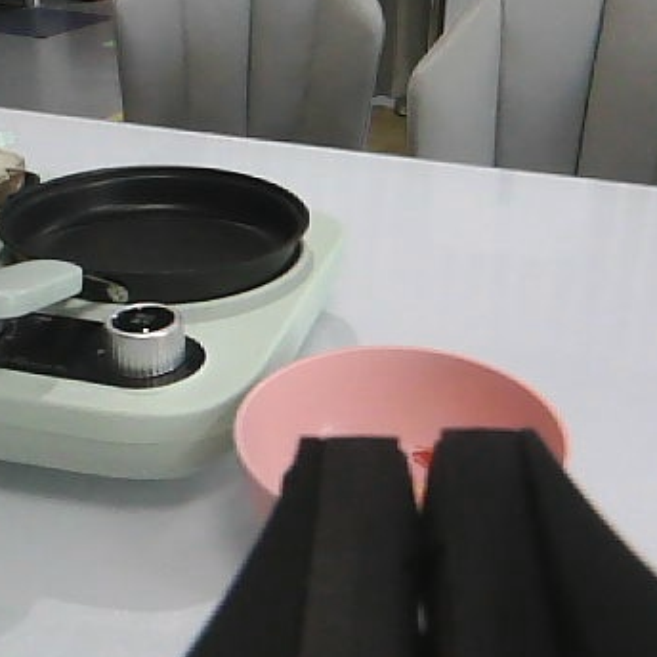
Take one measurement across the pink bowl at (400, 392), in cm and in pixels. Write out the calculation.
Real size ≈ 13.1 cm
Opposite edges: (233, 432), (553, 408)
Size in pixels = √((553 − 233)² + (432 − 408)²) = 321 px
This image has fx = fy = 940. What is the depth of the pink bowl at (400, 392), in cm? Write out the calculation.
Depth = focal length × real size ÷ size in pixels = 940 × 13.1 ÷ 321 = 38.4 cm
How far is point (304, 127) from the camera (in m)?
1.794
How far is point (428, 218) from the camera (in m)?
0.761
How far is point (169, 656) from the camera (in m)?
0.333
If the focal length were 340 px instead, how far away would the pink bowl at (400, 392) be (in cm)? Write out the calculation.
Depth = focal length × real size ÷ size in pixels = 340 × 13.1 ÷ 321 = 13.9 cm
